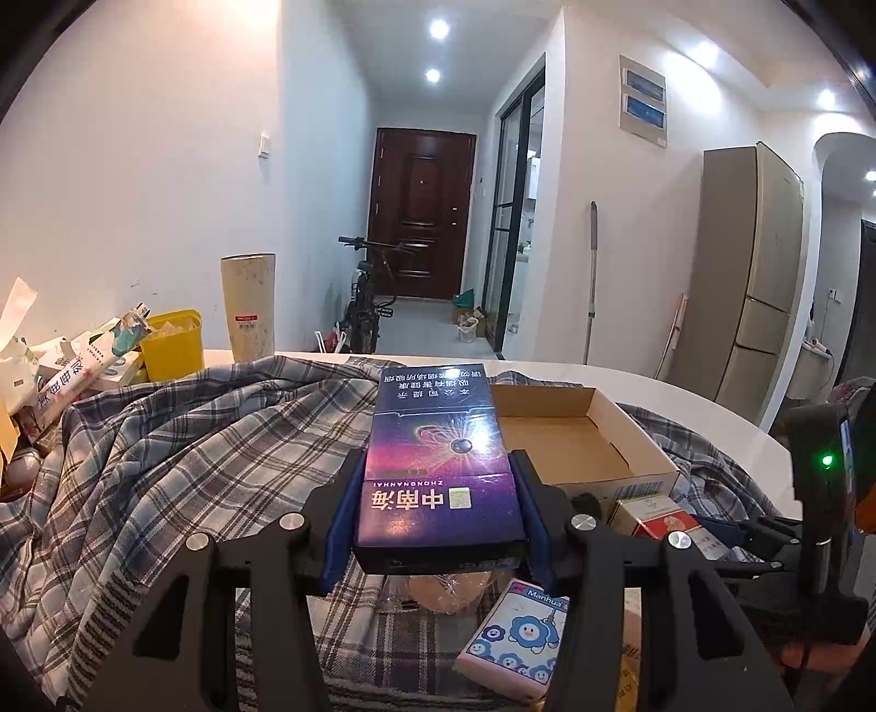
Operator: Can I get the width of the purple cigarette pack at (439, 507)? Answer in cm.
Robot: 4.7 cm.
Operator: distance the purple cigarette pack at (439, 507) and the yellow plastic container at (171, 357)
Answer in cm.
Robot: 42.9 cm.
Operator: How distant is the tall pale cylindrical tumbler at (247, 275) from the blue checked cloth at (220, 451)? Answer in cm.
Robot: 24.2 cm.
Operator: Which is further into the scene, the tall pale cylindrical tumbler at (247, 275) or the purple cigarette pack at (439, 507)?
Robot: The tall pale cylindrical tumbler.
